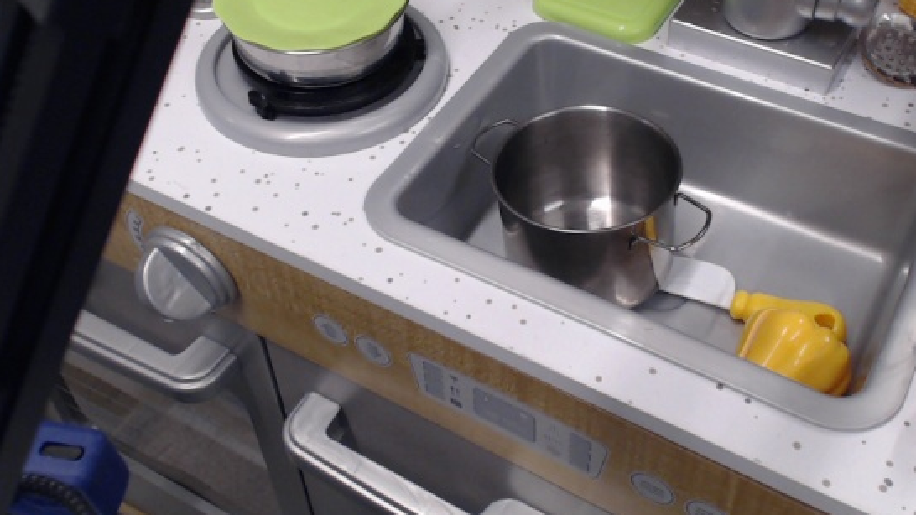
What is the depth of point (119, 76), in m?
0.159
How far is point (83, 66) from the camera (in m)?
0.153
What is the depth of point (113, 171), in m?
0.167
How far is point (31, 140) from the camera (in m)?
0.153
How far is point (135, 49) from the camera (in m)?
0.158
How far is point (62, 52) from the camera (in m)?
0.150
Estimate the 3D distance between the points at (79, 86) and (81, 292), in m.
0.040
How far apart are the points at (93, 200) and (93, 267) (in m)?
0.014
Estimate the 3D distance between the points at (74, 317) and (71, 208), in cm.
2.3
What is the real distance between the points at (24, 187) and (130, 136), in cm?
1.8
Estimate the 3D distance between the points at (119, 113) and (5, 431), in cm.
6.3
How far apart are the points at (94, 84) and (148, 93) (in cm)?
1.0
